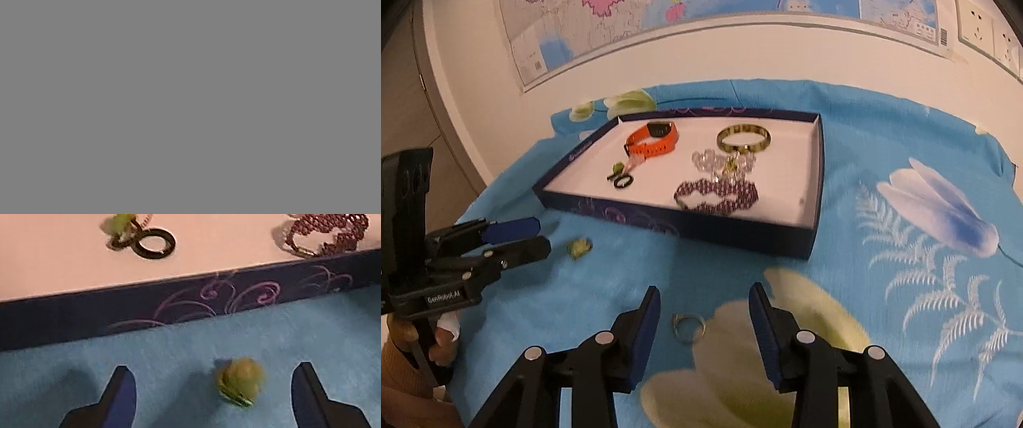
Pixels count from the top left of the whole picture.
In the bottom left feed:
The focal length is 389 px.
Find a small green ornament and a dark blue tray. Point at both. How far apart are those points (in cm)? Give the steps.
Small green ornament: pixel (241, 380), depth ≈ 15.3 cm
Dark blue tray: pixel (197, 303), depth ≈ 16.9 cm
Gap in the image plane ≈ 3.6 cm
Depth gap = 16.9 - 15.3 = 1.6 cm
Distance = sqrt(gap in the image plane^2 + depth gap^2) = sqrt(3.6^2 + 1.6^2) = 3.9 cm
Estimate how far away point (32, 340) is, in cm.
14.9
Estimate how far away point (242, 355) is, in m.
0.170
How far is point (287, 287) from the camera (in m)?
0.185
